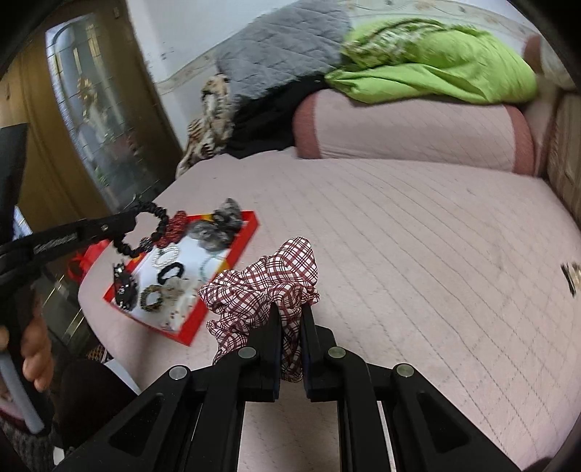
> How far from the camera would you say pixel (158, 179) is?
Roughly 1112 millimetres
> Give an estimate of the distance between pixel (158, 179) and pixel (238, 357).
Roughly 1354 millimetres
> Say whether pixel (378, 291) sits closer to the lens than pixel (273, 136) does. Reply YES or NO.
YES
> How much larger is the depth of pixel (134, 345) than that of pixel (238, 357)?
Roughly 203 millimetres
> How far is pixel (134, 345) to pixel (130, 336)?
Roughly 25 millimetres
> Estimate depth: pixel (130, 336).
Roughly 291 millimetres
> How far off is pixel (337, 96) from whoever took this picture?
Roughly 554 millimetres
